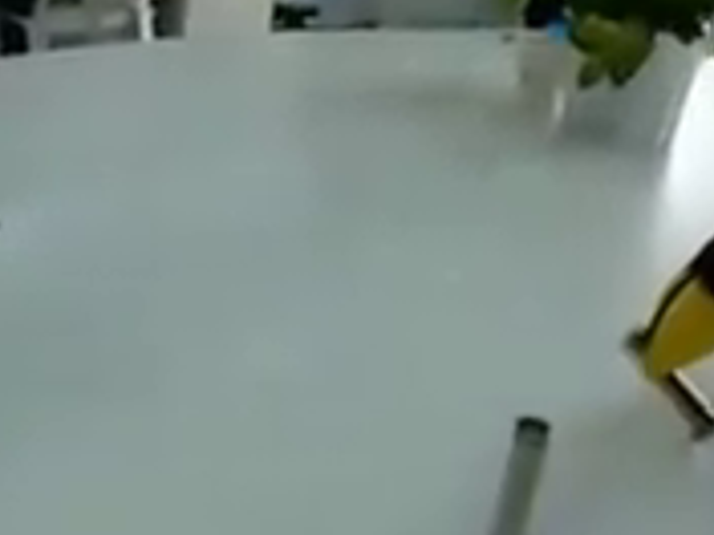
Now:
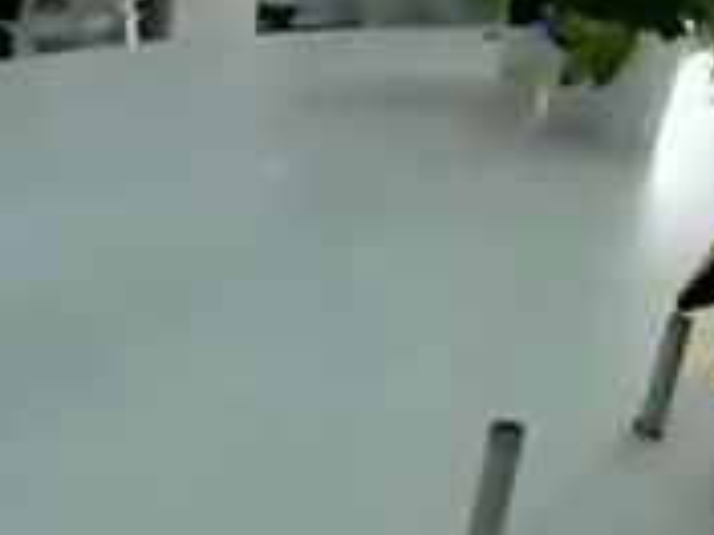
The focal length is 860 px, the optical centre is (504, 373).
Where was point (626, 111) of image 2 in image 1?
[642, 113]
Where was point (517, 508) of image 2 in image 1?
[540, 505]
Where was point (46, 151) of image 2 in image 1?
[62, 146]
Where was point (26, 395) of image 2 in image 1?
[43, 386]
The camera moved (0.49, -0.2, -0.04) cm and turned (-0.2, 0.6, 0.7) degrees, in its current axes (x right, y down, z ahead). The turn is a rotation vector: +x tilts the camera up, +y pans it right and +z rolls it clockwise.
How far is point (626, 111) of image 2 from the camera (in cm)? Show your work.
Same point in image 1: (642, 113)
Lens distortion: too large to triangulate
Estimated depth ≈ 88.5 cm
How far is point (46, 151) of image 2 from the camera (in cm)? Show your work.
Same point in image 1: (62, 146)
Lens distortion: too large to triangulate
Estimated depth ≈ 63.2 cm
